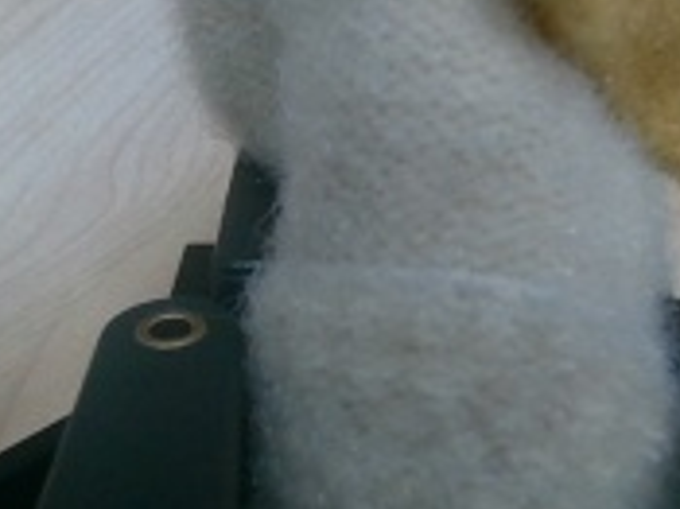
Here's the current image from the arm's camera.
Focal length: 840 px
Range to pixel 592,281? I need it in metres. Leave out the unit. 0.071
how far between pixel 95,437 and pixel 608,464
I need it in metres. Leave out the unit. 0.040
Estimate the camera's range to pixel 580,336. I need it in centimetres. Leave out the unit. 6.9
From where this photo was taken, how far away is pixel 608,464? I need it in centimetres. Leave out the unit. 6.7
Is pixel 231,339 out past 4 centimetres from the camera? yes
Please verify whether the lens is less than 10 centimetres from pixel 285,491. yes
